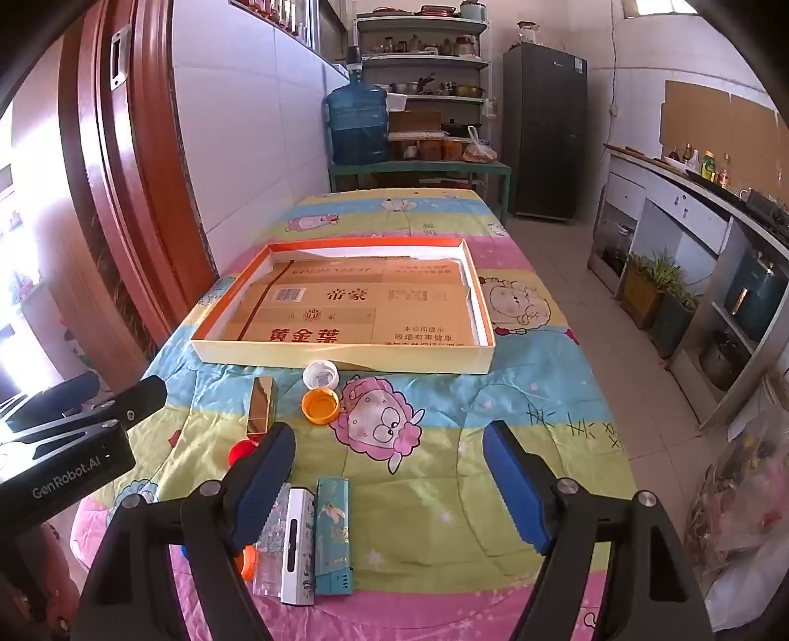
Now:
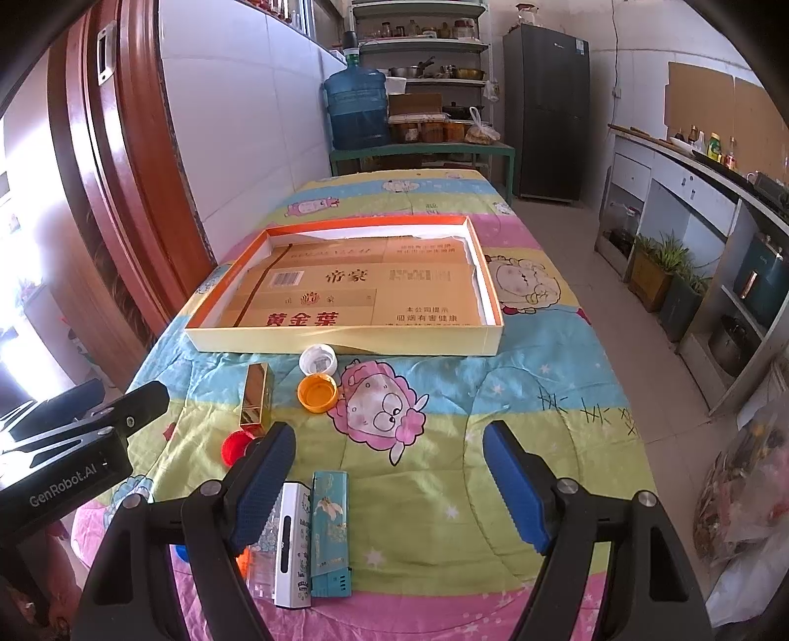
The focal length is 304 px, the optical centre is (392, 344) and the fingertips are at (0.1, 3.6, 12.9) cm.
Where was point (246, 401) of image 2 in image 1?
[252, 412]
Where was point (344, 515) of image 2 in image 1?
[346, 518]
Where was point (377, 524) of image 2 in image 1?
[377, 527]
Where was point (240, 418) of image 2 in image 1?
[246, 428]
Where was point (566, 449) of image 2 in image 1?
[553, 461]
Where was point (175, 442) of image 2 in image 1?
[180, 448]
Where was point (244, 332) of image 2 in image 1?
[248, 345]
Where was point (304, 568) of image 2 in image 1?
[308, 567]
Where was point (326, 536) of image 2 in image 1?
[330, 538]
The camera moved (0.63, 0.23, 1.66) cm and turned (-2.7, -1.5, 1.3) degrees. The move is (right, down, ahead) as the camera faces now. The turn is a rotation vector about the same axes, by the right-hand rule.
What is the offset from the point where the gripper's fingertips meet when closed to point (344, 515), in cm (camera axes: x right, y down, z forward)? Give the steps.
In image 1: (346, 518)
Lens distortion: large, but it has little effect on this depth
Corrected for the turn = (346, 518) rotated by (2.7, 1.5, -1.3) degrees = (359, 500)
Shift in x = 359 − 344 = 15 px
Pixels from centre = 359 − 392 = -33 px
Depth = (focal length × move right − pixels from centre × move ahead) / shift = (304 × 0.63 − (-33) × 1.66) / 15 = (191.52 − (-54.78)) / 15 = 246.3 / 15 = 16.4 cm
Right of the camera ≈ -2.9 cm
Down from the camera ≈ 10.5 cm
Offset = (right, down, depth) − fingertips = (-2.9, 10.5, 16.4) − (0.1, 3.6, 12.9) = (-3.0, 6.9, 3.5) cm
Between the fingers? no
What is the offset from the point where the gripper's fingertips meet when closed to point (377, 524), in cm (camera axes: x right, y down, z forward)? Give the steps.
In image 1: (377, 527)
Lens distortion: too large to triangulate
Depth by eye ≈ 15.9 cm
Right of the camera ≈ -0.9 cm
Down from the camera ≈ 10.8 cm
Offset = (right, down, depth) − fingertips = (-0.9, 10.8, 15.9) − (0.1, 3.6, 12.9) = (-1.0, 7.2, 3.0) cm
Between the fingers? no
